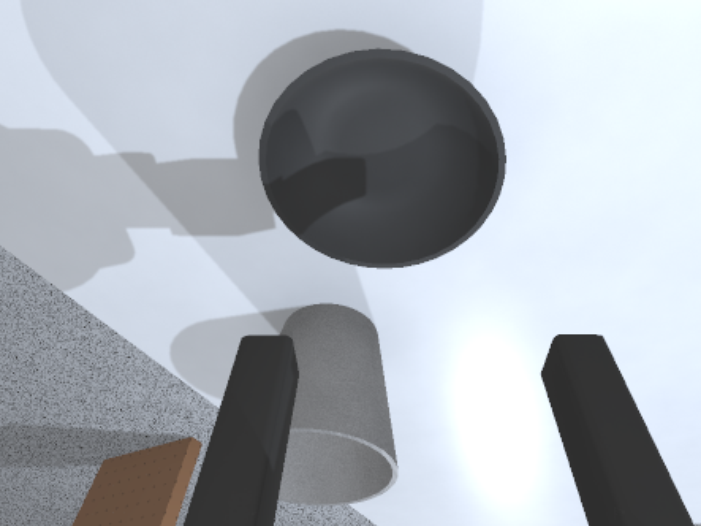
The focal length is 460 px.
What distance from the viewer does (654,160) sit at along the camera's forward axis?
209 millimetres

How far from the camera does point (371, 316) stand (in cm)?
29.7

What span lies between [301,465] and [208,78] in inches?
8.70

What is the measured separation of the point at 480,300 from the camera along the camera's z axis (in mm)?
280

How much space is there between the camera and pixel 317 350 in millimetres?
257

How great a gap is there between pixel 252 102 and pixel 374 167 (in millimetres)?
61

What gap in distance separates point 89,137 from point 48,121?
0.69 inches

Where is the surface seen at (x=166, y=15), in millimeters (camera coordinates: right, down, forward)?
(-71, -97, 189)

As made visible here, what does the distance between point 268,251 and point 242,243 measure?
1.4 centimetres

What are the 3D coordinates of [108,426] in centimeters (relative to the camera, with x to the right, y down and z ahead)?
(-94.7, 64.6, 189.0)

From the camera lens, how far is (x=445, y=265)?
263 mm

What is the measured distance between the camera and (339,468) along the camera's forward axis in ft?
0.931

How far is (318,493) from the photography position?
27.6cm

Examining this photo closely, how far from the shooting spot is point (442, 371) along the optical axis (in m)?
0.332

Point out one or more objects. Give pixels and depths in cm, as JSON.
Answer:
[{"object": "bowl", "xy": [382, 159], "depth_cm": 21.7}, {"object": "cup", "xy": [337, 407], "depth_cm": 22.7}]
